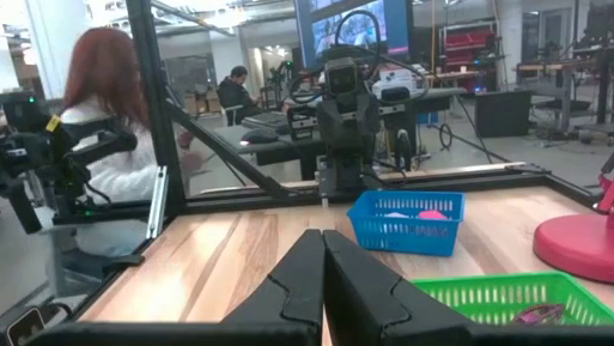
distant one of the surface at column 540, row 144, the surface at column 526, row 182 = The surface at column 540, row 144
distant one of the surface at column 219, row 137, the surface at column 13, row 244 = The surface at column 13, row 244
distant one of the surface at column 585, row 119, the surface at column 64, row 6 = The surface at column 585, row 119
